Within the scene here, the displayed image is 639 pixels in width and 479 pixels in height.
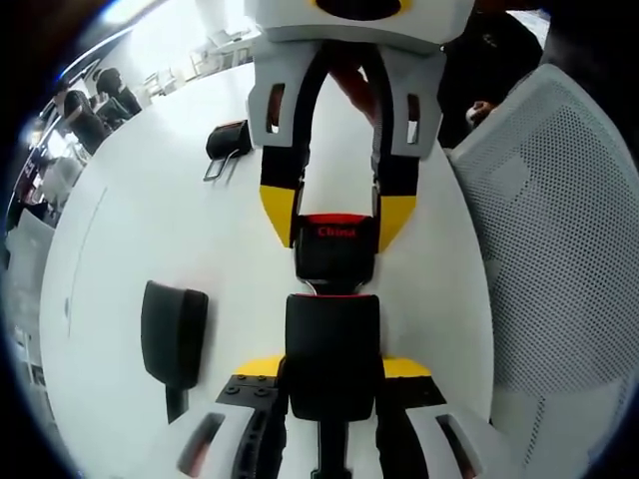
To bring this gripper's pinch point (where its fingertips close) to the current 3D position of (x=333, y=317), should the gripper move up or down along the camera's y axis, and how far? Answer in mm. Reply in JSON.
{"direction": "up", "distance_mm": 27}

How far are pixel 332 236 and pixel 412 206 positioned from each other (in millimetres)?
49

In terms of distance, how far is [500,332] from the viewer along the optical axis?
0.130m

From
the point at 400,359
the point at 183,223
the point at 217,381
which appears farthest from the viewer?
the point at 183,223

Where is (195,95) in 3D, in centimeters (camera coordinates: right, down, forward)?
(-28.0, -33.2, 28.0)

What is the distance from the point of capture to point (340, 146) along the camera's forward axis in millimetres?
186

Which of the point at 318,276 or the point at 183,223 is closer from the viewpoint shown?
the point at 318,276

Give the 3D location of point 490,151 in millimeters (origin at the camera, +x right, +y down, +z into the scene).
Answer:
(161, -102, 146)

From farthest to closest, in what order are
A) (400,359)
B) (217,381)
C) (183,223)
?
1. (183,223)
2. (217,381)
3. (400,359)

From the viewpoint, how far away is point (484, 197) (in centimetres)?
16.4

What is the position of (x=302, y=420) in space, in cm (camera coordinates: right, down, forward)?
(-1.7, 10.7, 10.4)

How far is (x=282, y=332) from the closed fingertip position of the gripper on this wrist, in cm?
3.6

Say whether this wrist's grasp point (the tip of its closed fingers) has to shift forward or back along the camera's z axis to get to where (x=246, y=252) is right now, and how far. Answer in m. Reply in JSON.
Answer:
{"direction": "forward", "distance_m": 0.032}

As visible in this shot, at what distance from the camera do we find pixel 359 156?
181mm

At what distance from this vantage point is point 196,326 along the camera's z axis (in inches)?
4.58

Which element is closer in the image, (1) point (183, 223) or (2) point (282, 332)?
(2) point (282, 332)

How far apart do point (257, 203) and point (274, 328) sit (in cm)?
10.0

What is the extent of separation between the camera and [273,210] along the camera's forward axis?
117 millimetres

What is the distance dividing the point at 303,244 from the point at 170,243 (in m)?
0.131

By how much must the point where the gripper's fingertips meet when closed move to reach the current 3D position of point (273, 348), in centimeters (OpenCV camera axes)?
(-3.9, 0.2, 0.7)

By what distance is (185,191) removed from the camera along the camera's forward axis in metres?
0.173

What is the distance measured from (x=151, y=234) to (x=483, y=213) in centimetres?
33.4

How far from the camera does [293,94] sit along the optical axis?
3.23 inches

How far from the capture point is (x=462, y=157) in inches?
7.06

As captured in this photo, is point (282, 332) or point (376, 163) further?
point (282, 332)

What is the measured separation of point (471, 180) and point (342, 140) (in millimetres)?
142

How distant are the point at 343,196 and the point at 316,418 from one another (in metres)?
0.155
